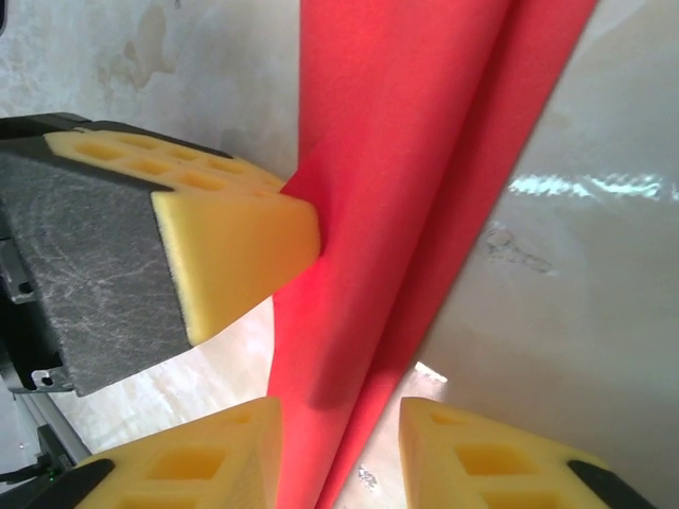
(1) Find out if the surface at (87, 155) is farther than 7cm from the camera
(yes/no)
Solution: Yes
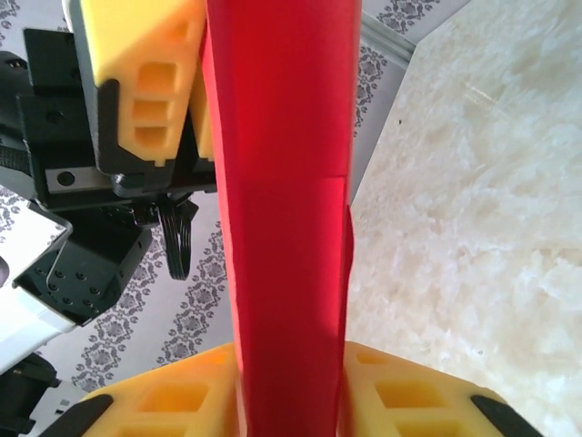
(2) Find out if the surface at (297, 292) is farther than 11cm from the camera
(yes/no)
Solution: No
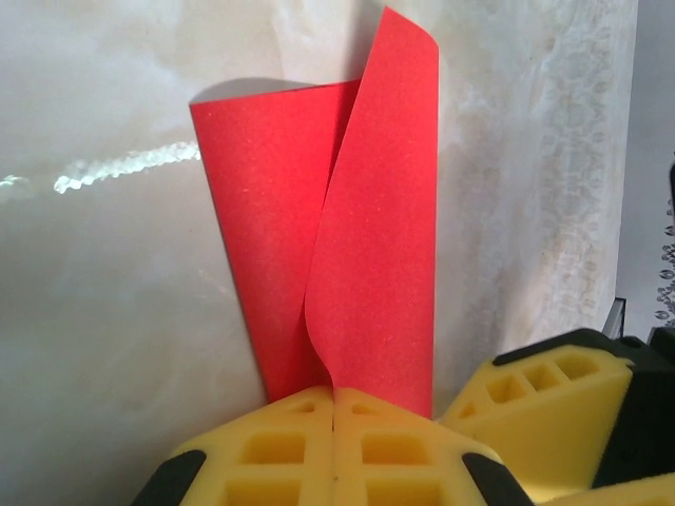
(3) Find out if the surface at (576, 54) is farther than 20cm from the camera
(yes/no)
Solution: Yes
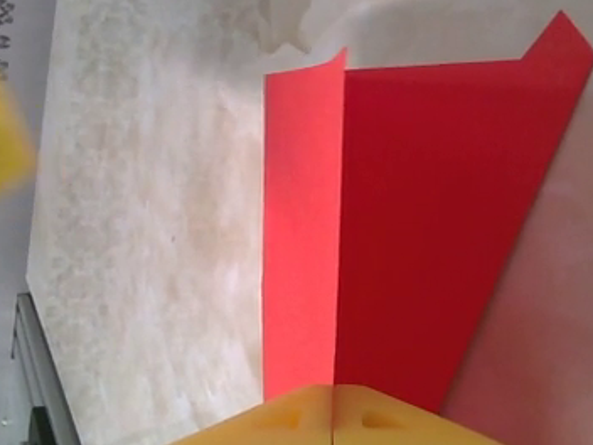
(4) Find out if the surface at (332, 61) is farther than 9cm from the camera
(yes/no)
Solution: Yes
